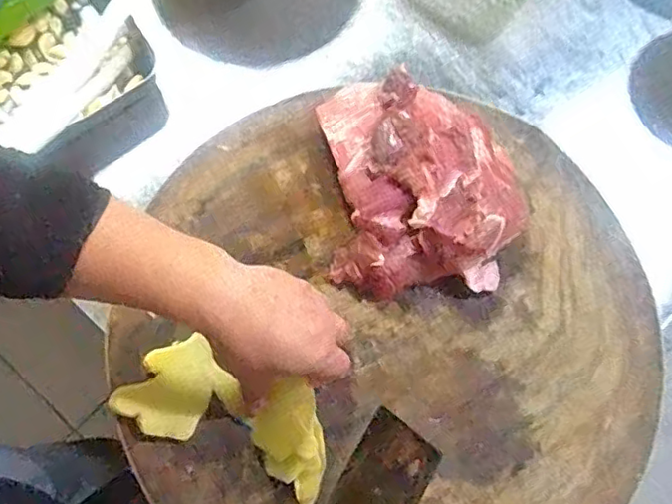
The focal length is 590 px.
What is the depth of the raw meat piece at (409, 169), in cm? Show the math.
Edge pixels: (398, 66), (398, 293)
Actual span ~ 19.3 cm
Span in pixels = 293 - 66 = 227 px
Distance from the camera = focal length * actual span / span in pixels = 590 * 19.3 / 227 = 50.2 cm
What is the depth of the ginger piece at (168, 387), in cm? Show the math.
Edge pixels: (116, 414), (225, 370)
Actual span ~ 9.5 cm
Span in pixels = sqrt((225 - 116)**2 + (414 - 370)**2) = 118 px
Distance from the camera = focal length * actual span / span in pixels = 590 * 9.5 / 118 = 47.5 cm
